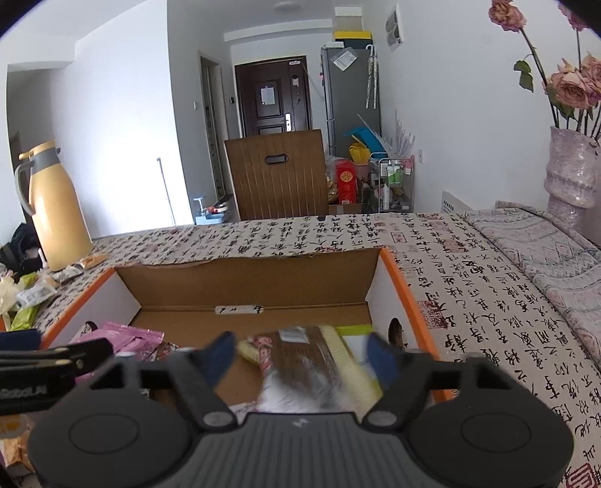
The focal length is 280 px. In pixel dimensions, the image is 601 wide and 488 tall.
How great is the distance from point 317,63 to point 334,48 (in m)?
1.700

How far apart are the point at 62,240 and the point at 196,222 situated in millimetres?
2340

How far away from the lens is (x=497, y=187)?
820 mm

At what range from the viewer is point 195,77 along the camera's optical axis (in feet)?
8.148

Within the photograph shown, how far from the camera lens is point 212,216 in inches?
107.94

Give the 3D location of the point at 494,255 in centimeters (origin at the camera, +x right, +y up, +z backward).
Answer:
(31.5, 2.7, -37.9)

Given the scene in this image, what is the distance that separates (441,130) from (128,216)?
3061 mm

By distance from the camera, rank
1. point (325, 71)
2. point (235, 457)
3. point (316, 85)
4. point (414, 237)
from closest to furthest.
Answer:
point (235, 457)
point (414, 237)
point (325, 71)
point (316, 85)

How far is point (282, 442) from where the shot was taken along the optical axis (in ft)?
0.160

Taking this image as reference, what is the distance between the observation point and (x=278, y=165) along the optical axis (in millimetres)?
1046

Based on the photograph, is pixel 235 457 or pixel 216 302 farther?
pixel 216 302

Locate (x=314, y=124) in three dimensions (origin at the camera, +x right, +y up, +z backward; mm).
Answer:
(204, 2385, -4099)

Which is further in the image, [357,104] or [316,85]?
[316,85]

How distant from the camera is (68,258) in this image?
48.8cm

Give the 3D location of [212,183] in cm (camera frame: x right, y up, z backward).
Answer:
(-109.6, 109.1, -321.7)

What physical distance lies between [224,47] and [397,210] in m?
3.852

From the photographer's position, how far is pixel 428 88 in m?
1.246

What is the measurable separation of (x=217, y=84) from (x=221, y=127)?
0.688 m

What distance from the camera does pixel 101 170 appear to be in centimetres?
237.6

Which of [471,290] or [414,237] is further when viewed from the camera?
[414,237]

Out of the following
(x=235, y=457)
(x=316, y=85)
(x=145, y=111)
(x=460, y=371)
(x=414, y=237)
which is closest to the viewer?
(x=235, y=457)

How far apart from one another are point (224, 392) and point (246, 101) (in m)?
4.792

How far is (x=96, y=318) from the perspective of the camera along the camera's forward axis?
25.0cm
